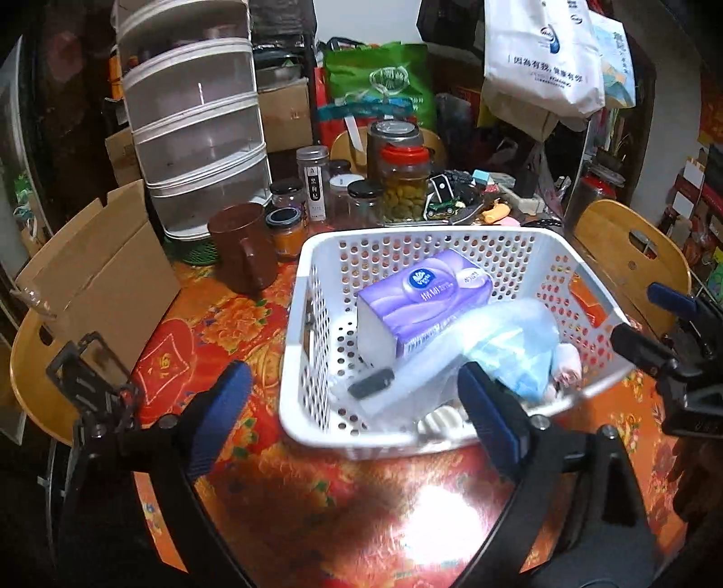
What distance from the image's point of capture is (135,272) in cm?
29.9

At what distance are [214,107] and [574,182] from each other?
1028 millimetres

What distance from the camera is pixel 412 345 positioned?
0.690 ft

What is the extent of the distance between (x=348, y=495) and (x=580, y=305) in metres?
0.313

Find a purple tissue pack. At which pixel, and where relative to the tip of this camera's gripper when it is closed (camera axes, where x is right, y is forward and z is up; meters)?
(420, 298), offset (0.055, 0.097, 0.024)

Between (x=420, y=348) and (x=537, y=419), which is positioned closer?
(x=537, y=419)

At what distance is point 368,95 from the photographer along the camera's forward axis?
74.8cm

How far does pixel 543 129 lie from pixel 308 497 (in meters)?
0.902

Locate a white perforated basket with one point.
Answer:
[312,326]

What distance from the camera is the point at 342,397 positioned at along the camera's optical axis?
26.5cm

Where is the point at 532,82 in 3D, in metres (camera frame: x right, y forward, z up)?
(0.398, 0.395, 0.451)

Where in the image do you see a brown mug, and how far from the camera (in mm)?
[246,267], 356 mm

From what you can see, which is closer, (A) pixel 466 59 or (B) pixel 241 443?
(B) pixel 241 443

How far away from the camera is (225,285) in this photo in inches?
16.36

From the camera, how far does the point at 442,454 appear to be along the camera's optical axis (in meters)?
0.223

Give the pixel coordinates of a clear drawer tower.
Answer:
(194, 126)

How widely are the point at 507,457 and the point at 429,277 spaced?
195 millimetres

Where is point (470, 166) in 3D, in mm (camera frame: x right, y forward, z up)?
(451, 940, 463)

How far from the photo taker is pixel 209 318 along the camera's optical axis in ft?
1.195

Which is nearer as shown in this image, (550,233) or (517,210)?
(550,233)

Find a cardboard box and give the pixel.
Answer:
(104, 271)

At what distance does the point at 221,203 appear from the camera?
41.7 centimetres
